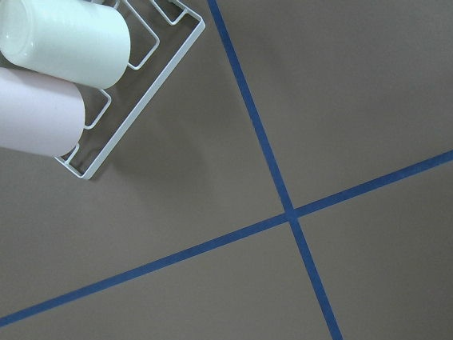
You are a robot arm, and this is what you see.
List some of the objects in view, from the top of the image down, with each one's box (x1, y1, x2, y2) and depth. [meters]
- white cup: [0, 0, 130, 89]; 0.308 m
- white cup: [0, 67, 85, 157]; 0.306 m

